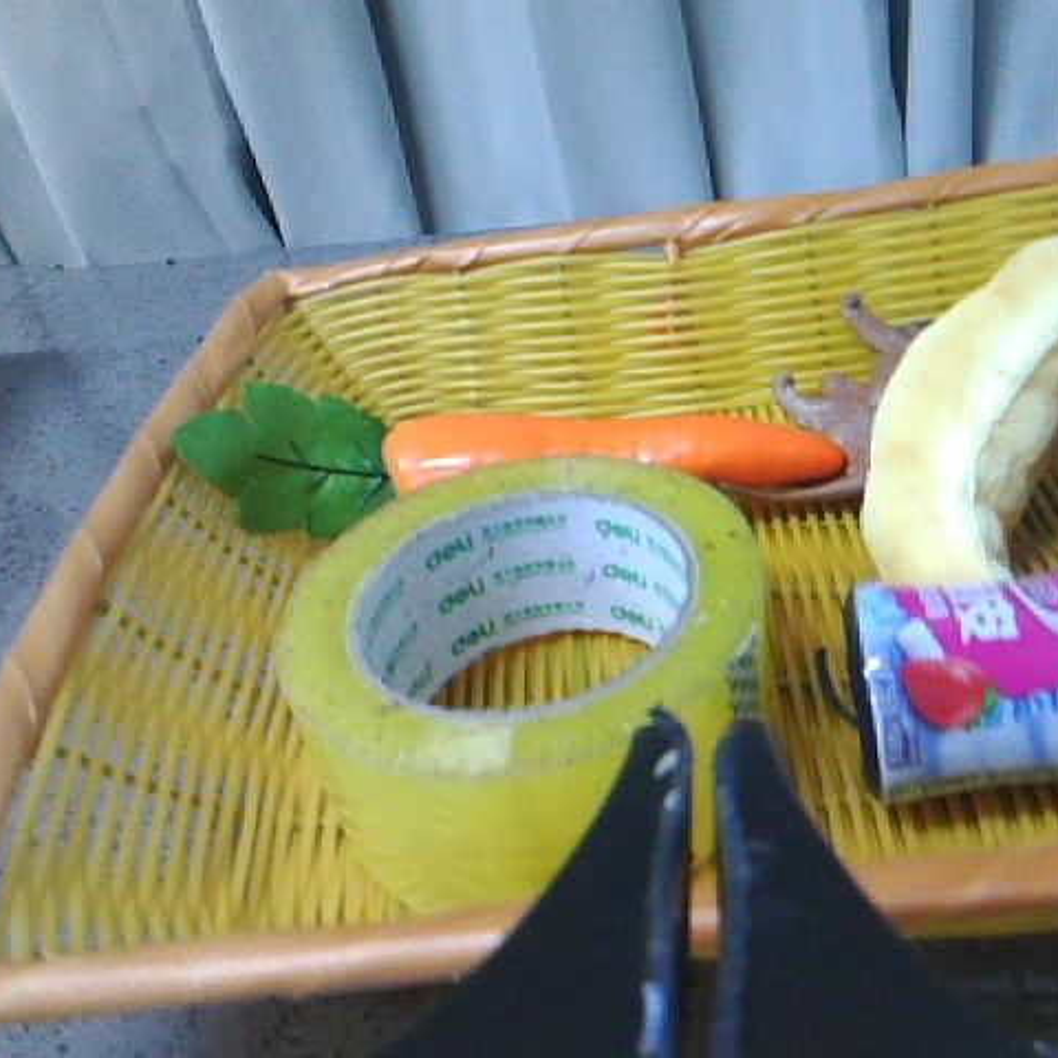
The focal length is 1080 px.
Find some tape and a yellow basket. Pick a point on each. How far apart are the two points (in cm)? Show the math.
Tape: at (463, 805), depth ~ 20.8 cm
Yellow basket: at (179, 865), depth ~ 23.7 cm
Gap in the image plane ~ 7.1 cm
Depth gap = 23.7 - 20.8 = 2.9 cm
Total distance = sqrt(gap in the image plane**2 + depth gap**2) = sqrt(7.1**2 + 2.9**2) = 7.7 cm
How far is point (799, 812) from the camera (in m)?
0.09
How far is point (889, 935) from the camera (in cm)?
7.4
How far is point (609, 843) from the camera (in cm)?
8.7
